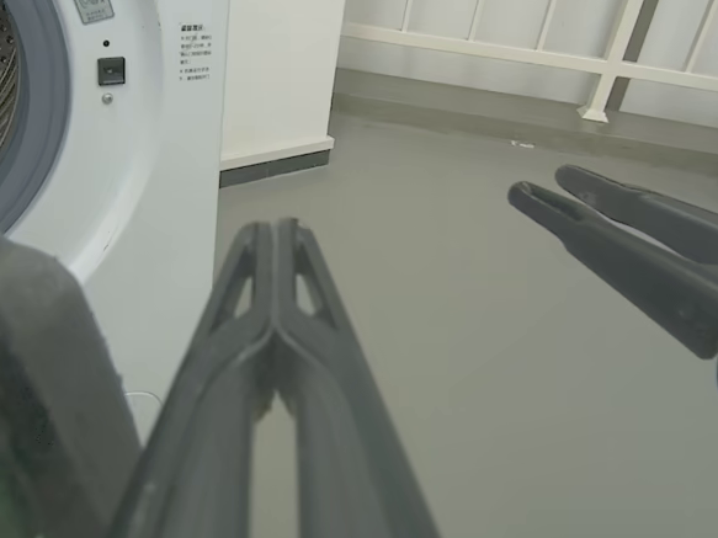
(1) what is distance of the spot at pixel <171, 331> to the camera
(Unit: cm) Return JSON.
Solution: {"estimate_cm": 62.7}
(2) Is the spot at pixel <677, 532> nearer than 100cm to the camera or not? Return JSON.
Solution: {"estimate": true}
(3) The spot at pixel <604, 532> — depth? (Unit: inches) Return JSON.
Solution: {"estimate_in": 31.1}
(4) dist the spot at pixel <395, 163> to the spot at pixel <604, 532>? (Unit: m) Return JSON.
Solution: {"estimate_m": 0.961}
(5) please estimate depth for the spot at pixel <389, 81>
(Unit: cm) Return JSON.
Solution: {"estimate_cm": 200.6}
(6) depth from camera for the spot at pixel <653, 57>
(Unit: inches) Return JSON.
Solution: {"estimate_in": 76.6}
